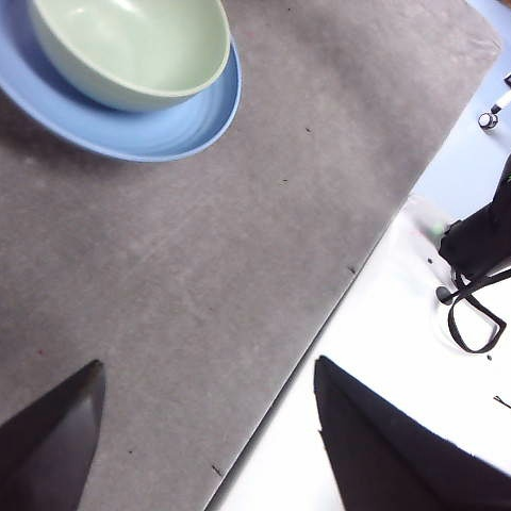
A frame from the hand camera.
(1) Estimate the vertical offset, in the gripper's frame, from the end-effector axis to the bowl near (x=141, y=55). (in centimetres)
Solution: up by 8.7
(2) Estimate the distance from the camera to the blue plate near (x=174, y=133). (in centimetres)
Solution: 41.3
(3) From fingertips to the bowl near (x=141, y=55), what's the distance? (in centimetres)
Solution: 39.0
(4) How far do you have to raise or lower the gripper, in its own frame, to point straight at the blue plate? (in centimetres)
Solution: up by 2.5
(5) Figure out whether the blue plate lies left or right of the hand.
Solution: left
